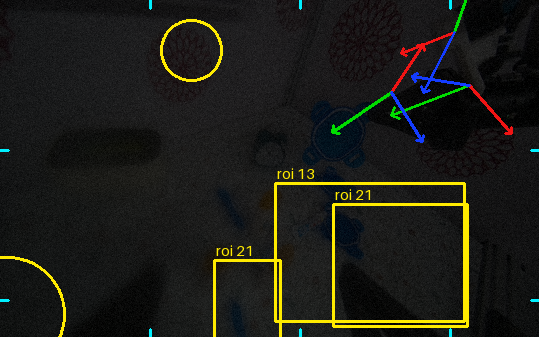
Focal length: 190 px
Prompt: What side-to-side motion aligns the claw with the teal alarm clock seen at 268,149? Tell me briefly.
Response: About 0.030 meters to the right, I think.

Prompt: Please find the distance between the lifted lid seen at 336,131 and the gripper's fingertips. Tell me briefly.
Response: 0.259 meters from the fingertips.

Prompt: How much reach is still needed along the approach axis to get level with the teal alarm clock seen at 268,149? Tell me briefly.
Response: Roughly 0.391 meters ahead of the tips.

